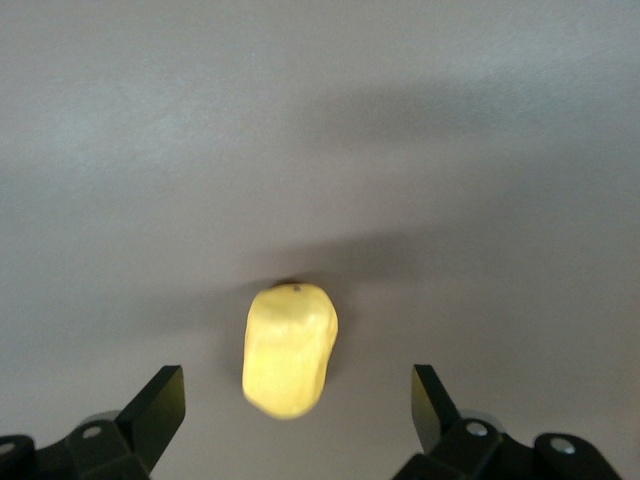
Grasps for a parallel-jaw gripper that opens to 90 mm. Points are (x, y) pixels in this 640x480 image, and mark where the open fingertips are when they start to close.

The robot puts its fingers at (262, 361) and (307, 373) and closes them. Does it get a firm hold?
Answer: No

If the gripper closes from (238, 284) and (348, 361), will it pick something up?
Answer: Yes

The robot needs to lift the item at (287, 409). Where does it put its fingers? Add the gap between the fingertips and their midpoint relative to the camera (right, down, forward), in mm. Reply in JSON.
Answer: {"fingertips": [[231, 328], [347, 349]], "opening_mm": 77, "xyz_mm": [-22, 62, 255]}

